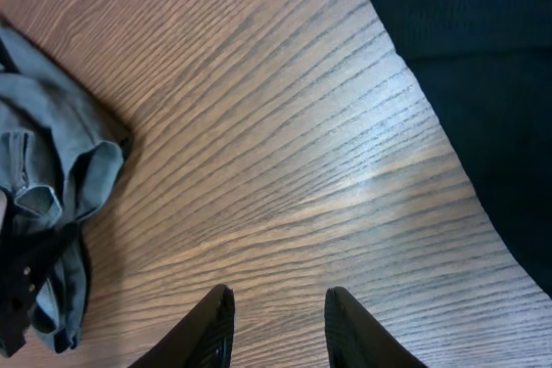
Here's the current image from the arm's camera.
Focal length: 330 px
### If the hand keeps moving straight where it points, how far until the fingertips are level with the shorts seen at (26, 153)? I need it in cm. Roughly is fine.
Approximately 15 centimeters

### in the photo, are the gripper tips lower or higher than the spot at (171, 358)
Higher

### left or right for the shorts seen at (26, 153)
Left

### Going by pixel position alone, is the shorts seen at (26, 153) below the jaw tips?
No

